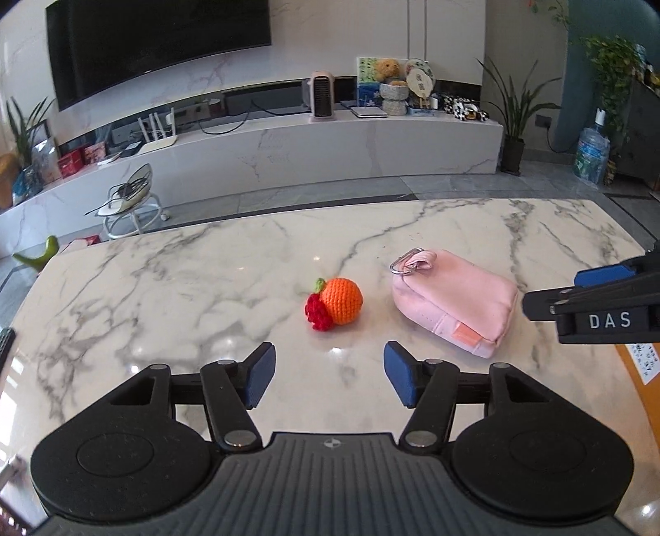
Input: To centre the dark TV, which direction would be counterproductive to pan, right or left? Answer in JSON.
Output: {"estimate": "right"}
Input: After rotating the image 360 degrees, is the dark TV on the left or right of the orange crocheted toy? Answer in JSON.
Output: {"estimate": "left"}
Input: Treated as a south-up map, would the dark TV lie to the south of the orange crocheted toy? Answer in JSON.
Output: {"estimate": "yes"}
